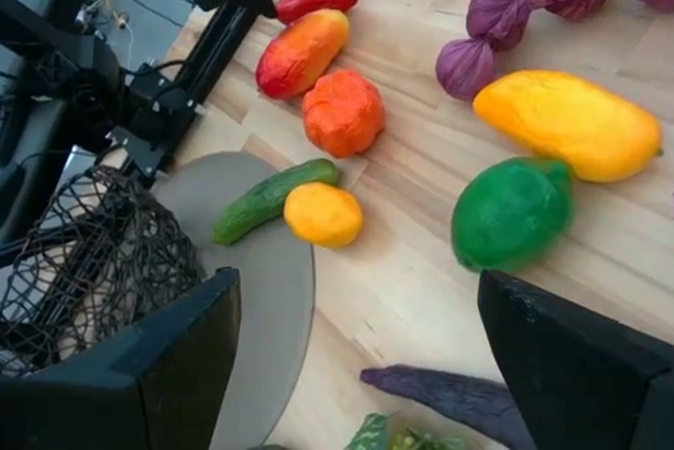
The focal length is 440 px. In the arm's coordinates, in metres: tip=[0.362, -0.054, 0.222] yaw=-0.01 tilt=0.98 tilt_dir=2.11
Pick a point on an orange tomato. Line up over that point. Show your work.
Orange tomato: at (342, 111)
Where the gripper would land: (558, 360)
Error right in the image ≈ -0.118 m
Error up in the image ≈ 0.206 m
Image right, in the arm's axes = (cos(yaw), sin(yaw)) = (cos(-0.01), sin(-0.01)) = (1.000, -0.010)
Image up, in the arm's axes = (-sin(yaw), cos(yaw)) = (0.010, 1.000)
Move = error right · image right + error up · image up = -0.118 · (1.000, -0.010) + 0.206 · (0.010, 1.000) = (-0.116, 0.207) m
Goal = tip + move = (0.362, -0.054) + (-0.116, 0.207) = (0.246, 0.153) m
Distance to move = √((-0.116)² + 0.207²) = 0.237 m
Lined up already (within 0.02 m)? 0.237 ≥ 0.02, so no
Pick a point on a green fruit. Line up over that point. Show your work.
Green fruit: at (510, 214)
Where the gripper would land: (558, 360)
Error right in the image ≈ 0.000 m
Error up in the image ≈ 0.078 m
Image right, in the arm's axes = (cos(yaw), sin(yaw)) = (cos(-0.01), sin(-0.01)) = (1.000, -0.010)
Image up, in the arm's axes = (-sin(yaw), cos(yaw)) = (0.010, 1.000)
Move = error right · image right + error up · image up = 0.000 · (1.000, -0.010) + 0.078 · (0.010, 1.000) = (0.001, 0.078) m
Goal = tip + move = (0.362, -0.054) + (0.001, 0.078) = (0.363, 0.024) m
Distance to move = √(0.001² + 0.078²) = 0.078 m
Lined up already (within 0.02 m)? 0.078 ≥ 0.02, so no
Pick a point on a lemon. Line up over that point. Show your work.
Lemon: at (322, 214)
Where the gripper would land: (558, 360)
Error right in the image ≈ -0.146 m
Error up in the image ≈ 0.119 m
Image right, in the arm's axes = (cos(yaw), sin(yaw)) = (cos(-0.01), sin(-0.01)) = (1.000, -0.010)
Image up, in the arm's axes = (-sin(yaw), cos(yaw)) = (0.010, 1.000)
Move = error right · image right + error up · image up = -0.146 · (1.000, -0.010) + 0.119 · (0.010, 1.000) = (-0.145, 0.120) m
Goal = tip + move = (0.362, -0.054) + (-0.145, 0.120) = (0.217, 0.066) m
Distance to move = √((-0.145)² + 0.120²) = 0.188 m
Lined up already (within 0.02 m)? 0.188 ≥ 0.02, so no
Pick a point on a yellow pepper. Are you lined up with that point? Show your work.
Yellow pepper: at (571, 125)
Where the gripper would land: (558, 360)
Error right in the image ≈ 0.043 m
Error up in the image ≈ 0.132 m
Image right, in the arm's axes = (cos(yaw), sin(yaw)) = (cos(-0.01), sin(-0.01)) = (1.000, -0.010)
Image up, in the arm's axes = (-sin(yaw), cos(yaw)) = (0.010, 1.000)
Move = error right · image right + error up · image up = 0.043 · (1.000, -0.010) + 0.132 · (0.010, 1.000) = (0.044, 0.132) m
Goal = tip + move = (0.362, -0.054) + (0.044, 0.132) = (0.406, 0.078) m
Distance to move = √(0.044² + 0.132²) = 0.139 m
Lined up (within 0.02 m)? 0.139 ≥ 0.02, so no
